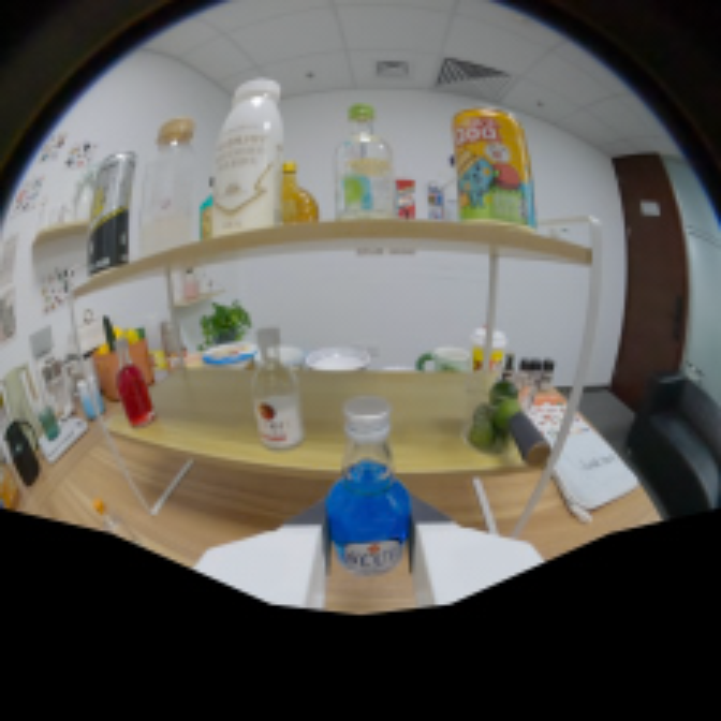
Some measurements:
- lens-to-spot at (168, 387) distance (metres): 0.33
- closest between the spot at (181, 548) and the spot at (577, 352): spot at (181, 548)
- the spot at (587, 436) camera distance (metres): 0.41
- point-to-point distance the spot at (587, 436)–the spot at (577, 352) (metres): 2.18
- farther target (the spot at (204, 178), the spot at (416, 333)): spot at (416, 333)
- the spot at (593, 384) z-depth (metres): 2.08
- measured distance the spot at (416, 333) to the spot at (181, 548) (metres): 1.96
